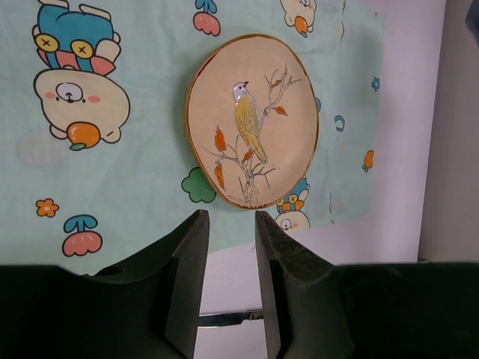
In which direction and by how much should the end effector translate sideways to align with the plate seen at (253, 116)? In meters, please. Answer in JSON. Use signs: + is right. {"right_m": 0.021}
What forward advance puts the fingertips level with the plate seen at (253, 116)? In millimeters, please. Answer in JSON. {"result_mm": 204}
